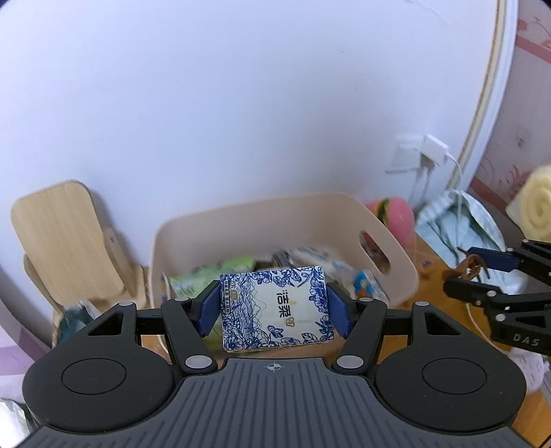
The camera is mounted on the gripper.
Is it the beige storage bin seen at (276, 221) or the blue-and-white floral tissue pack seen at (277, 308) that's closer to the camera?
Answer: That's the blue-and-white floral tissue pack.
Estimate the distance that separates the beige storage bin seen at (276, 221) and the blue-and-white floral tissue pack seen at (277, 308).
Answer: Roughly 10.5 inches in a straight line.
What distance is there between the point at (95, 191) and the point at (293, 159)?
Answer: Estimated: 12.0 inches.
